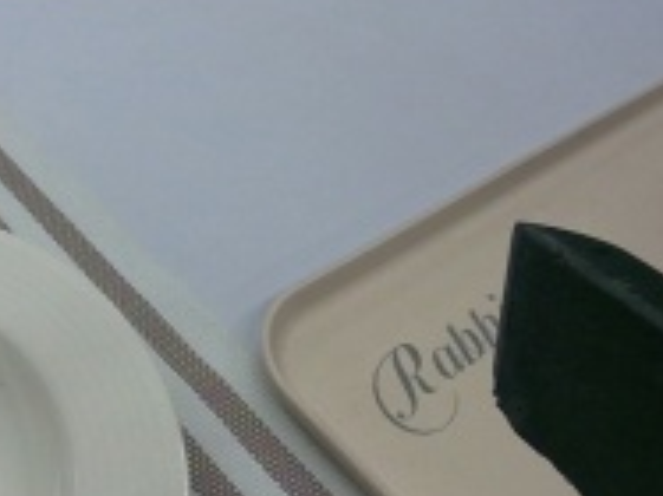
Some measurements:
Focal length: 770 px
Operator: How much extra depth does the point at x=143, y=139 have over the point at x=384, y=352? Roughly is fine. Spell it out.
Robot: Sixty-eight millimetres
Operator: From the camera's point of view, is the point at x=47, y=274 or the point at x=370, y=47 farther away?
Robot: The point at x=370, y=47
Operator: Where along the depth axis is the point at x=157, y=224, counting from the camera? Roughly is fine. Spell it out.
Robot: Three hundred seventeen millimetres
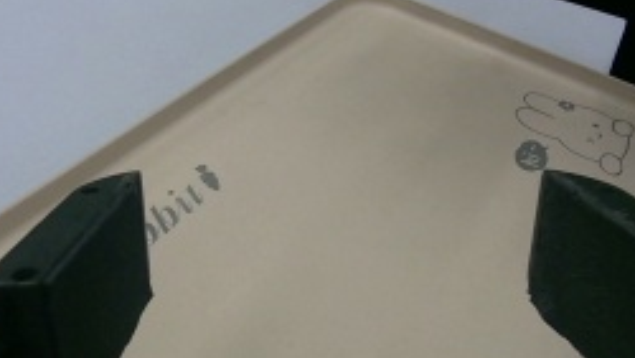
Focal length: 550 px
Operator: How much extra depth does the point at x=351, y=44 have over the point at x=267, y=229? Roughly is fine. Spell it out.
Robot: One hundred thirty-five millimetres
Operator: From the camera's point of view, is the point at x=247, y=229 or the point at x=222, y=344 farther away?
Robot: The point at x=247, y=229
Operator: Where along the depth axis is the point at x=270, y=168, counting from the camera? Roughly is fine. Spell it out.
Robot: Two hundred ninety-seven millimetres
